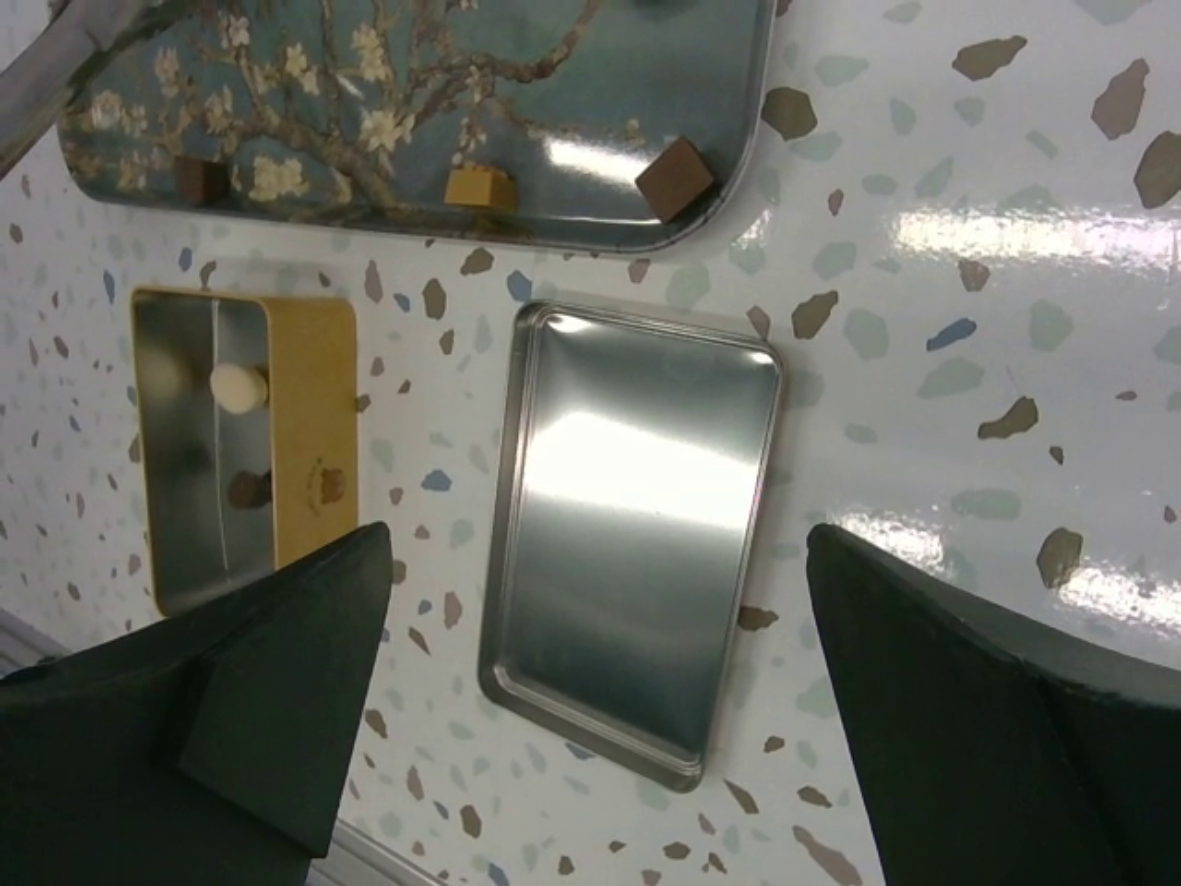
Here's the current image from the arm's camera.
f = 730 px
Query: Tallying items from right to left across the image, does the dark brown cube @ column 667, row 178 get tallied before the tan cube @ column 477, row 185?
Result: yes
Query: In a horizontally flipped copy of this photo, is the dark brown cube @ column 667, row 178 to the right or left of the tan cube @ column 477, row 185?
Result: left
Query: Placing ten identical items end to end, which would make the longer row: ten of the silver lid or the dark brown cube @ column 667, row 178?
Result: the silver lid
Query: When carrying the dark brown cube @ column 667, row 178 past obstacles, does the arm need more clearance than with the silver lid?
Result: no
